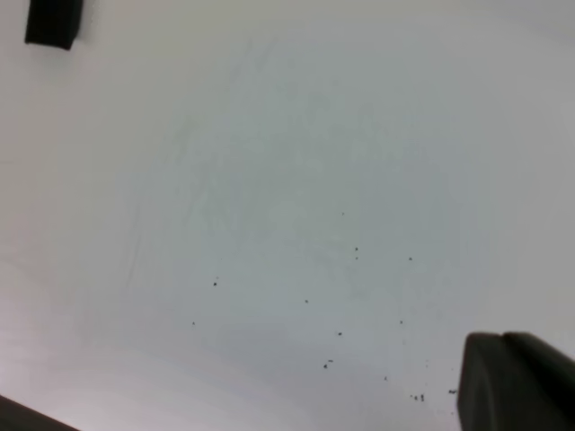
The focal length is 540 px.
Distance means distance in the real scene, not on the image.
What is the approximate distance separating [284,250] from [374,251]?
0.049 meters

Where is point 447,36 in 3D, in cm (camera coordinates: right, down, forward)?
(8.8, -10.1, 28.6)

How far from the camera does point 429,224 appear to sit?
0.296 meters

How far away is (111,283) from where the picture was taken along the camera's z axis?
1.003 feet

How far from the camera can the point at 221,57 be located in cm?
29.2

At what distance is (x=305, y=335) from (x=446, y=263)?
3.38 inches

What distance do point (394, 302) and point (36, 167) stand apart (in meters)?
0.210

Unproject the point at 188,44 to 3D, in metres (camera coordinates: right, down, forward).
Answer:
(-0.048, -0.099, 0.292)

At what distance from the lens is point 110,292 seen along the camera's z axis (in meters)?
0.306

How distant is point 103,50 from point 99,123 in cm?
3.8

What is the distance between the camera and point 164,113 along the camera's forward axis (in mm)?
296

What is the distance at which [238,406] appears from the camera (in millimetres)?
309

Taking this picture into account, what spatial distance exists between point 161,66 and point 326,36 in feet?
0.293

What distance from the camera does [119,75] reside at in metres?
0.295

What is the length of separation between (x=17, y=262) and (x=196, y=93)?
0.137m

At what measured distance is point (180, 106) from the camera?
29.5cm

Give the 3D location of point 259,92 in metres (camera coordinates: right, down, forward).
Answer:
(-0.010, -0.074, 0.293)

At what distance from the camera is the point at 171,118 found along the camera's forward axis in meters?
0.296
